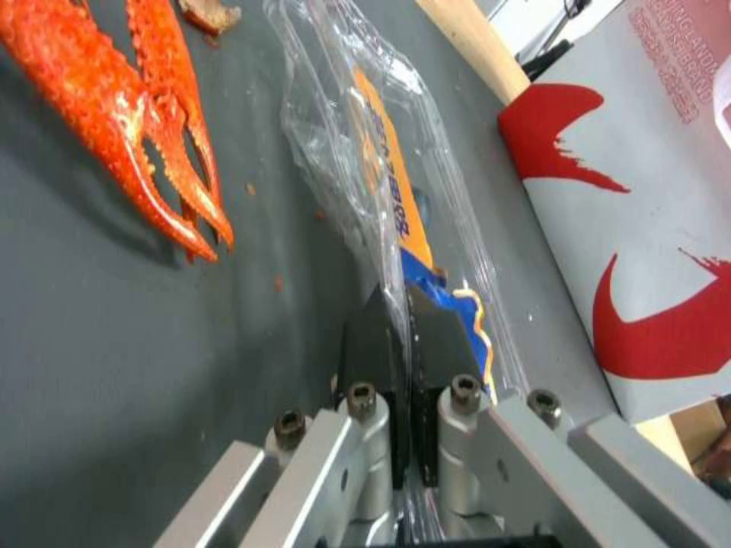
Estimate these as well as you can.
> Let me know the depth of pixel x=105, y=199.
10.5 cm
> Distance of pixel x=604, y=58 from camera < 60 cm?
yes
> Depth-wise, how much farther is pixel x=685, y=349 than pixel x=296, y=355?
20.9 cm
